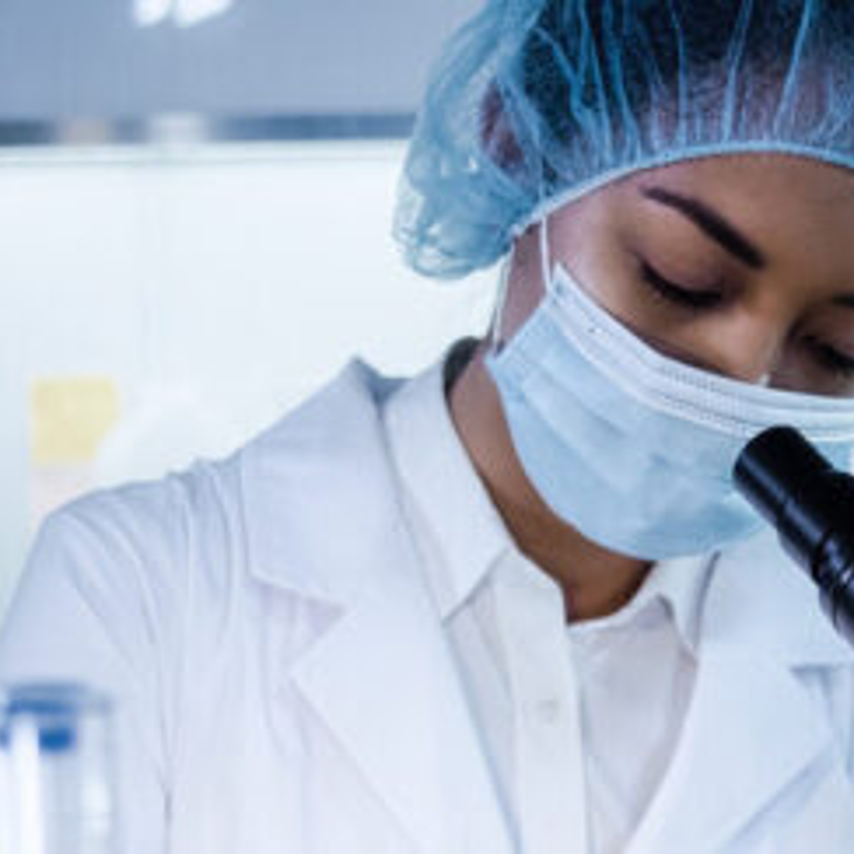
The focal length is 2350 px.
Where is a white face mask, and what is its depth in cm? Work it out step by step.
Location: (645, 428)
Edges: (495, 379), (848, 463)
Apparent span = sqrt((848 - 495)^2 + (463 - 379)^2) = 363 px
True span: about 15.4 cm
Distance = focal length * true span / apparent span = 2350 * 15.4 / 363 = 99.7 cm
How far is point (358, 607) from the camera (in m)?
1.008
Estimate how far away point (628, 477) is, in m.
1.005
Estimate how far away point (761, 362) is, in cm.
96.1
